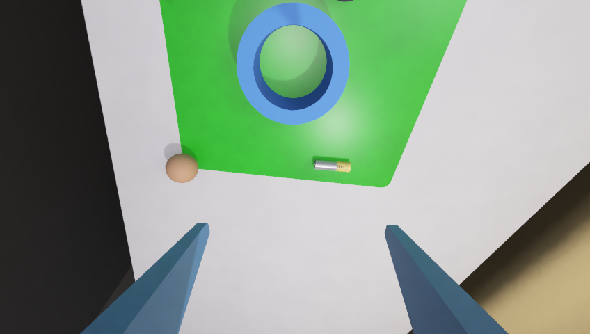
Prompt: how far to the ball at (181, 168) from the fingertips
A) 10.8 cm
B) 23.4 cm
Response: B

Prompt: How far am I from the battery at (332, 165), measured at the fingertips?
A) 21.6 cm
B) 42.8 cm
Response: A

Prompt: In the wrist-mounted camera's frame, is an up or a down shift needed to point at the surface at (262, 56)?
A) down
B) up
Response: B

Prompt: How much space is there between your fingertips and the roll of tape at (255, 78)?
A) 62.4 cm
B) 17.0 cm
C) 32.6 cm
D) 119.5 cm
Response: B

